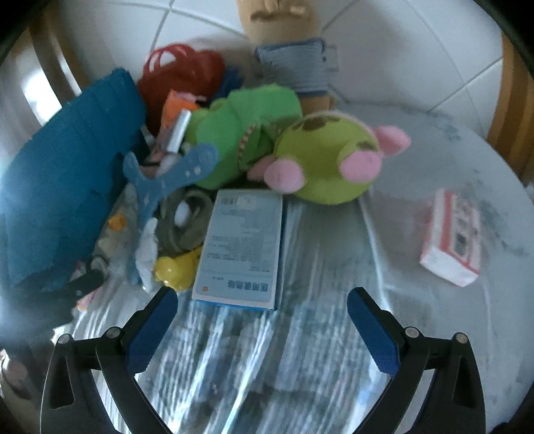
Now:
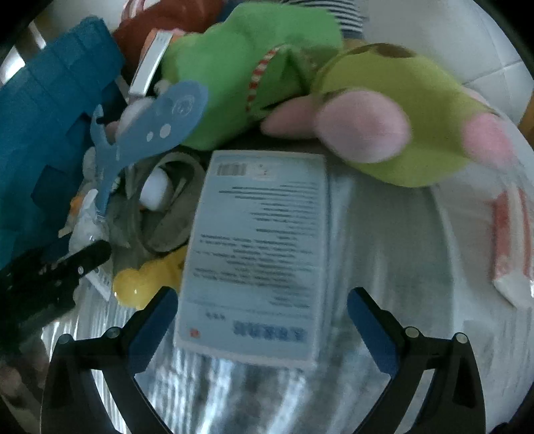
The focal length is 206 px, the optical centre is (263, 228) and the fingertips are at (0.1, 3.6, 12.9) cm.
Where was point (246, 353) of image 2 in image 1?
[234, 298]
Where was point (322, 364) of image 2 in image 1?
[280, 313]
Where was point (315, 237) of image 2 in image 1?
[274, 235]
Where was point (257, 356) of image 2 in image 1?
[240, 300]
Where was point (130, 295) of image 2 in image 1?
[166, 272]
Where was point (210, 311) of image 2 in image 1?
[215, 276]
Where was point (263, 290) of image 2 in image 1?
[245, 263]
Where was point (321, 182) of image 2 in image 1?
[279, 205]
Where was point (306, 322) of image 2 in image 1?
[268, 280]
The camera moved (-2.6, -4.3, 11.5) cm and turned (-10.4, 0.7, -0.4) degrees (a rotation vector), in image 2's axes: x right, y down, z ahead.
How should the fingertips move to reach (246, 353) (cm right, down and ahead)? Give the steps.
Match in image 1: (234, 298)
Lens distortion: too large to triangulate
Depth by eye ~ 11.9 cm
Right of the camera ~ -1.1 cm
Down from the camera ~ 8.3 cm
From the fingertips = (right, down, depth) - fingertips = (-1.1, 8.3, 11.9) - (0.1, 3.6, 12.9) = (-1.2, 4.7, -1.0) cm
Between the fingers? no
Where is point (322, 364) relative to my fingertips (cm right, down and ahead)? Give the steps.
Match in image 1: (280, 313)
Lens distortion: too large to triangulate
Depth by eye ~ 12.2 cm
Right of the camera ~ 4.3 cm
Down from the camera ~ 9.9 cm
From the fingertips = (right, down, depth) - fingertips = (4.3, 9.9, 12.2) - (0.1, 3.6, 12.9) = (4.2, 6.3, -0.7) cm
Between the fingers? no
